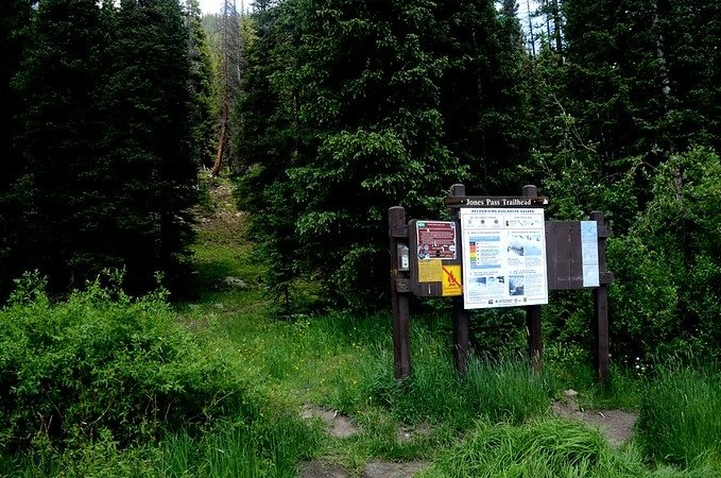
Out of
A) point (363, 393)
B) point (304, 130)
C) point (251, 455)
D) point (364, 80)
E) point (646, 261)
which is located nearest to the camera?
point (251, 455)

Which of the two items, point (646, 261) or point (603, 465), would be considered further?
point (646, 261)

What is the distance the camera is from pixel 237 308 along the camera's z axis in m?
17.7

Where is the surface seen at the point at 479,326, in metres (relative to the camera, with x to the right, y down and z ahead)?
(1.65, 1.21, 7.13)

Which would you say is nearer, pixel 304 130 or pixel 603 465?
pixel 603 465

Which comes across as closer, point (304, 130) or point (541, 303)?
point (541, 303)

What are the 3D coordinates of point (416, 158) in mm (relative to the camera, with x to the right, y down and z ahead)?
(1068, -1520, 9736)

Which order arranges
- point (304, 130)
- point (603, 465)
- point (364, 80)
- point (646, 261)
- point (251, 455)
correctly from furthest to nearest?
point (304, 130), point (364, 80), point (646, 261), point (251, 455), point (603, 465)

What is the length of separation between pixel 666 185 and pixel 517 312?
2.87 meters

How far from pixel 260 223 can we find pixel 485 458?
13.7 m

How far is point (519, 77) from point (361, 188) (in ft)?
19.8

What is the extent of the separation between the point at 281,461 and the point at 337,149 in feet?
20.3

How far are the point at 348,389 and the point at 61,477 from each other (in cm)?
306

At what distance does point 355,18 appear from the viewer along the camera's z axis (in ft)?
30.6

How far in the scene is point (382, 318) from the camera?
944 centimetres

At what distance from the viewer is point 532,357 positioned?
240 inches

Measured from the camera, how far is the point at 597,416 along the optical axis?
5.49m

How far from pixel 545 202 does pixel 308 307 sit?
29.8ft

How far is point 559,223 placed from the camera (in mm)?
6353

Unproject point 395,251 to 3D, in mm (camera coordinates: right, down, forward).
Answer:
(387, 133, 5674)

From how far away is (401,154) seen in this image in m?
8.97

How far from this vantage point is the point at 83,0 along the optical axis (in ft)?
51.6

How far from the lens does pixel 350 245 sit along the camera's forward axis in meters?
9.52
